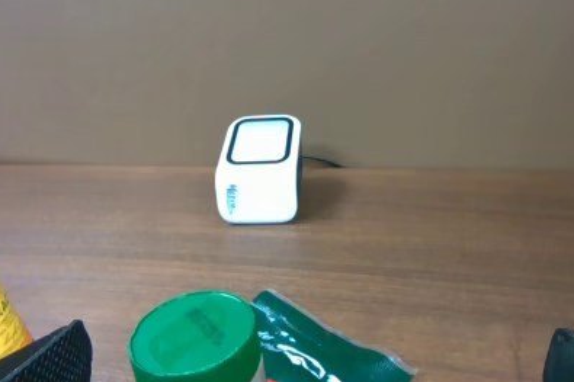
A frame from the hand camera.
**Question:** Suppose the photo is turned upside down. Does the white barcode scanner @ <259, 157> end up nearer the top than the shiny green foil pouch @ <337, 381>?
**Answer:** no

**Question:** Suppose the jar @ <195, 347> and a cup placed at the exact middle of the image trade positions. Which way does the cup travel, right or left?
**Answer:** left

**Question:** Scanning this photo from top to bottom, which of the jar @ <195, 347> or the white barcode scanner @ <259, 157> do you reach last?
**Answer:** the jar

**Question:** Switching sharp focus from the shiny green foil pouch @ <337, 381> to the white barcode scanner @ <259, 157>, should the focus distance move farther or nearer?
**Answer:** farther

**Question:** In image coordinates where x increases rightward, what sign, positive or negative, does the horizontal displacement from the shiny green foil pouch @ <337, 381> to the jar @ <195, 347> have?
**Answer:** negative

